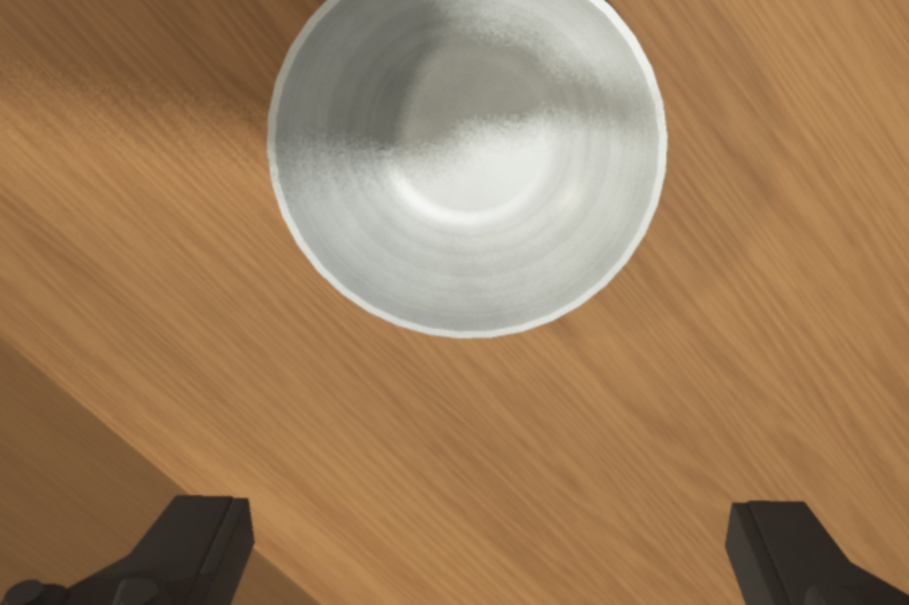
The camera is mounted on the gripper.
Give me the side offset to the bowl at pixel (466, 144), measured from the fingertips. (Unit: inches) The left/right gap between the gripper fingers and the bowl at pixel (466, 144) measures 0.5 in to the left.
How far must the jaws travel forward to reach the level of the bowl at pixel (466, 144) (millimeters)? The axial distance from the jaws to the bowl at pixel (466, 144) is 241 mm.
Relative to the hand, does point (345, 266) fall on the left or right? In the photo, point (345, 266) is found to the left of the gripper.
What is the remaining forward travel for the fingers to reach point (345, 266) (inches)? Along where the gripper points, the separation between its tips and point (345, 266) is 8.4 in.
